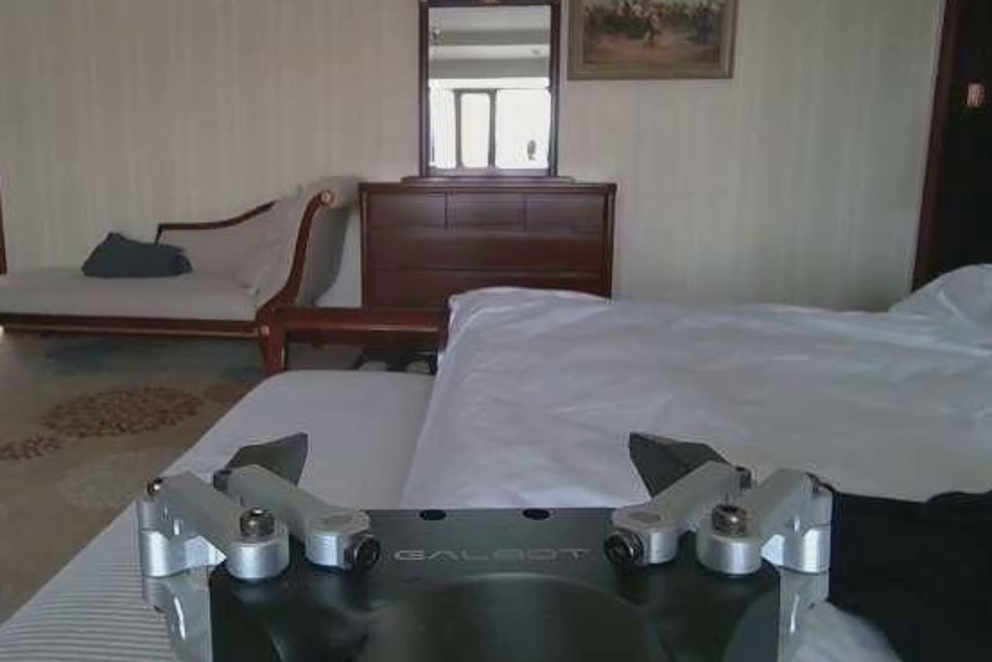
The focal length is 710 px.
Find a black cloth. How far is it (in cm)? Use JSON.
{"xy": [119, 257], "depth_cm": 348.7}
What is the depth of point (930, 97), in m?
3.368
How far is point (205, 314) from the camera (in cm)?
311.8
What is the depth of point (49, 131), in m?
3.810
